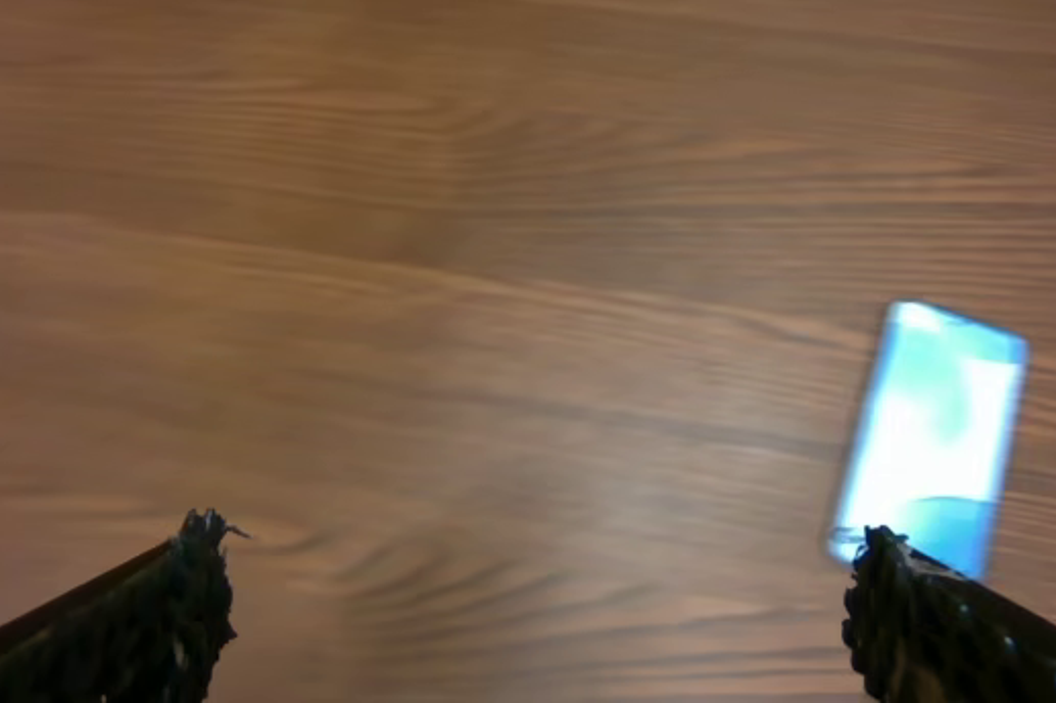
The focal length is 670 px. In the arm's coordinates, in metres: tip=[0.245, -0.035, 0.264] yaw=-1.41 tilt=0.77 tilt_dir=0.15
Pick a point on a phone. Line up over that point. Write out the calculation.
Phone: at (936, 428)
Spot straight below the gripper: (539, 555)
Error right in the image ≈ 0.219 m
Error up in the image ≈ 0.069 m
Image right, in the arm's axes = (cos(yaw), sin(yaw)) = (cos(-1.41), sin(-1.41)) = (0.160, -0.987)
Image up, in the arm's axes = (-sin(yaw), cos(yaw)) = (0.987, 0.160)
Move = error right * image right + error up * image up = 0.219 * (0.160, -0.987) + 0.069 * (0.987, 0.160) = (0.103, -0.205) m
Target = tip + move = (0.245, -0.035) + (0.103, -0.205) = (0.348, -0.240) m
Length of the move = sqrt(0.103^2 + (-0.205)^2) = 0.229 m
Lined up to begin with (within 0.02 m)? 0.229 >= 0.02, so no
